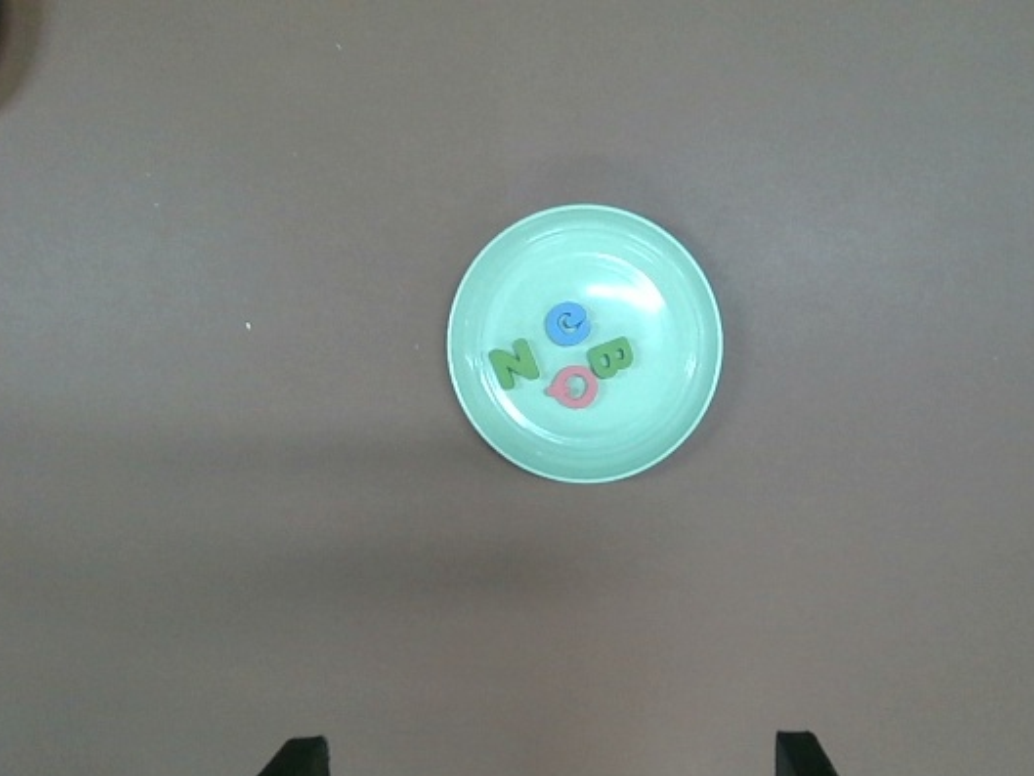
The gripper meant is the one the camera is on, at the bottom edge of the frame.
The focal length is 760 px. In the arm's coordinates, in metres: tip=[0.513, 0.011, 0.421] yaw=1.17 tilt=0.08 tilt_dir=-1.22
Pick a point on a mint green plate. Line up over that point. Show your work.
Mint green plate: at (583, 341)
Spot straight below the gripper: (615, 459)
Offset right in the picture ≈ -0.023 m
Offset up in the picture ≈ 0.088 m
Picture right, in the arm's axes = (cos(yaw), sin(yaw)) = (cos(1.17), sin(1.17)) = (0.390, 0.921)
Picture up, in the arm's axes = (-sin(yaw), cos(yaw)) = (-0.921, 0.390)
Move = offset right * picture right + offset up * picture up = -0.023 * (0.390, 0.921) + 0.088 * (-0.921, 0.390) = (-0.090, 0.013) m
Goal = tip + move = (0.513, 0.011) + (-0.090, 0.013) = (0.423, 0.024) m
Distance to move = sqrt((-0.090)^2 + 0.013^2) = 0.091 m
Already lined up (within 0.02 m)? 0.091 >= 0.02, so no
